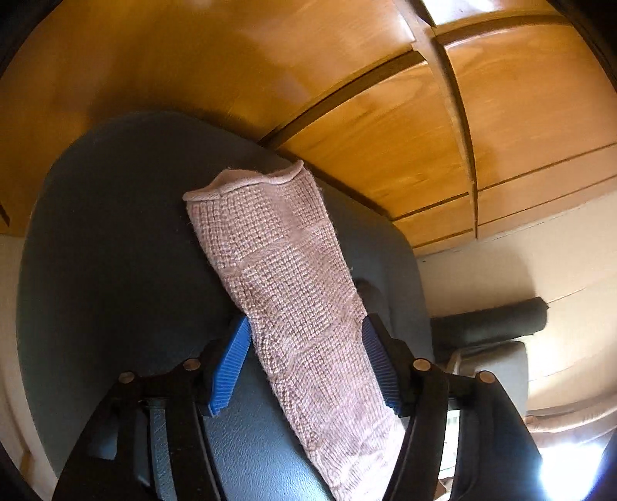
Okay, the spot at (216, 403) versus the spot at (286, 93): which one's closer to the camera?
The spot at (216, 403)
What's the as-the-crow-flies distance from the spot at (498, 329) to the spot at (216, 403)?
Approximately 105.9 cm
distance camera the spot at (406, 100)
Approximately 19.5 cm
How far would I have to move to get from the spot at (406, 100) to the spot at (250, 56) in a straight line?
Approximately 16.4 cm
